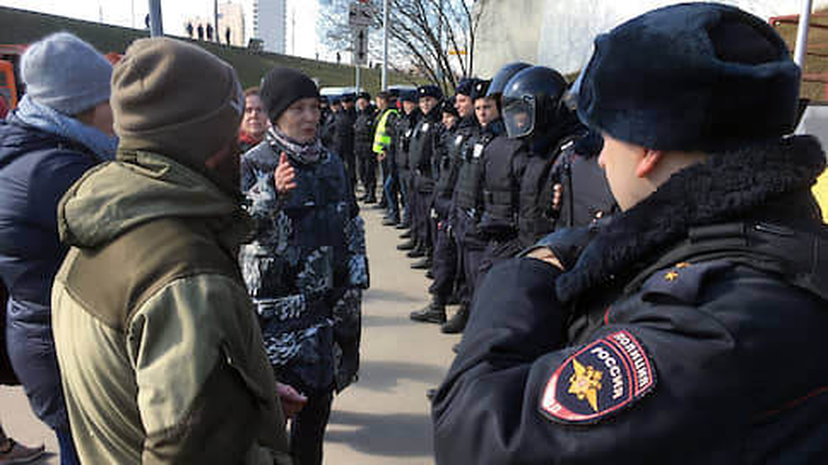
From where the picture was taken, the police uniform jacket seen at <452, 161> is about 404.3 centimeters away.
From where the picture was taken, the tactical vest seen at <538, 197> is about 274.7 centimeters away.
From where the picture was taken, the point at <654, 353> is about 92.2 centimeters away.
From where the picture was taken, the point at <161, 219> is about 114.7 centimeters away.
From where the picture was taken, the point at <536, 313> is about 103.3 centimeters away.
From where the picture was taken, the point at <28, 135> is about 171.8 centimeters away.
